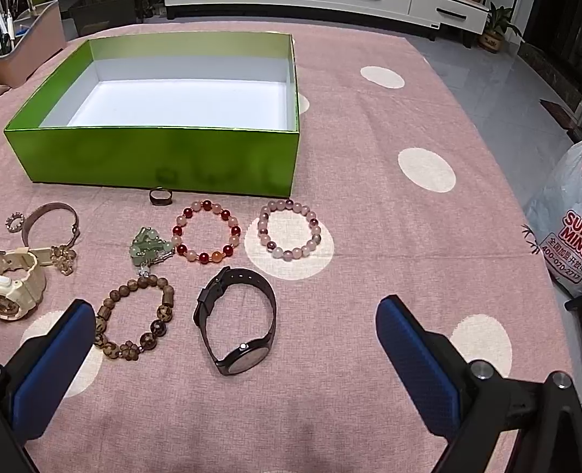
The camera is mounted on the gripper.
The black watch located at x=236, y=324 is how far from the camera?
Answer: 22.9 cm.
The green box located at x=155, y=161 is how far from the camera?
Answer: 25.6 cm.
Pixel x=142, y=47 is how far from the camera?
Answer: 35.1 cm.
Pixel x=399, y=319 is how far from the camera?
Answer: 9.9 cm.
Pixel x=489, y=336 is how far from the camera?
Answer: 24.1 cm.
